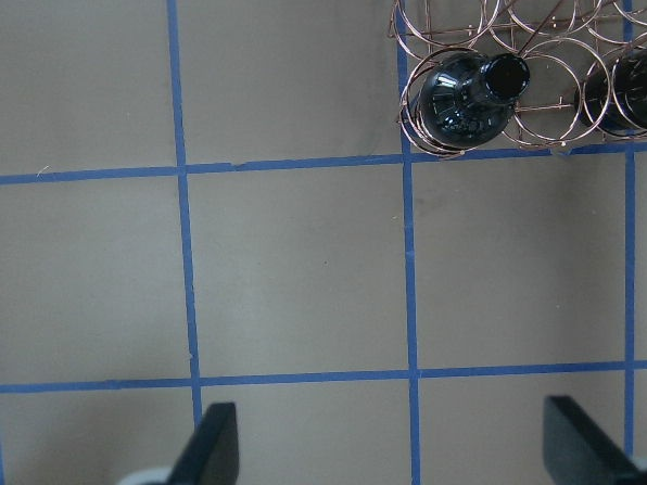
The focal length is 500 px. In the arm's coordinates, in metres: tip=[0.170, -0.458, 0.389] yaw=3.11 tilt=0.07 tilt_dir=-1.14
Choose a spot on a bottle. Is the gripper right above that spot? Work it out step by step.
Bottle: at (457, 120)
Going straight down, the gripper lands at: (374, 267)
Gap right in the image: about 0.060 m
Gap up in the image: about 0.128 m
Image right, in the arm's axes = (cos(yaw), sin(yaw)) = (cos(3.11), sin(3.11)) = (-1.000, 0.032)
Image up, in the arm's axes = (-sin(yaw), cos(yaw)) = (-0.032, -1.000)
Move = gap right * image right + gap up * image up = 0.060 * (-1.000, 0.032) + 0.128 * (-0.032, -1.000) = (-0.064, -0.126) m
Target = tip + move = (0.170, -0.458) + (-0.064, -0.126) = (0.106, -0.584) m
Length of the move = sqrt((-0.064)^2 + (-0.126)^2) = 0.141 m
Lined up (within 0.02 m)? 0.141 >= 0.02, so no
